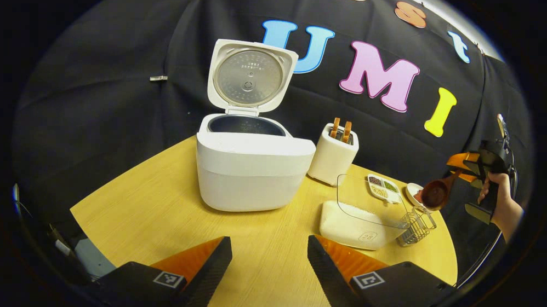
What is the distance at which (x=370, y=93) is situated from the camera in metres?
0.628

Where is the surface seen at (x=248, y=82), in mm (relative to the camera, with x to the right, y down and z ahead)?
(-68, -227, 450)

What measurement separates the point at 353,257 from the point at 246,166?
0.209 m

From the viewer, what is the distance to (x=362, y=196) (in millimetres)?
513

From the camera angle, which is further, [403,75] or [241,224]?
[403,75]

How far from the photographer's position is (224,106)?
474 mm

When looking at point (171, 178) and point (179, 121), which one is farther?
point (179, 121)

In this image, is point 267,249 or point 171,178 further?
point 171,178

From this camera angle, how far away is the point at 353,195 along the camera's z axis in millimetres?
512

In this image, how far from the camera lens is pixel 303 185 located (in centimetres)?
50.7

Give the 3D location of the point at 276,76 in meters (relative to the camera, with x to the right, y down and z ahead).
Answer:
(0.010, -0.249, 0.453)

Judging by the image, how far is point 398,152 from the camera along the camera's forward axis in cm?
69.0

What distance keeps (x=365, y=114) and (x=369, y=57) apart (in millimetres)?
301

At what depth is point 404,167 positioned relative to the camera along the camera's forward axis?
27.87 inches

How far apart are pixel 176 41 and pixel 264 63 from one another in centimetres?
62.6

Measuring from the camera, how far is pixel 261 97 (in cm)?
49.2

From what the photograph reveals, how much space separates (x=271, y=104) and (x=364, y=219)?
1.495 feet

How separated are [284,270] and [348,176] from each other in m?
0.470

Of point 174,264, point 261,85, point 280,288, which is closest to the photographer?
point 174,264

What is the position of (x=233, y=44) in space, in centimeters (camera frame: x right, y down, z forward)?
(-9.9, -31.9, 35.6)

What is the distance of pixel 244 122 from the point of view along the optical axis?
49.9 cm

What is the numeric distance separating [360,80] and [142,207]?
88.3cm

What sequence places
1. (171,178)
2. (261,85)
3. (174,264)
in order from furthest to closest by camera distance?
(261,85)
(171,178)
(174,264)
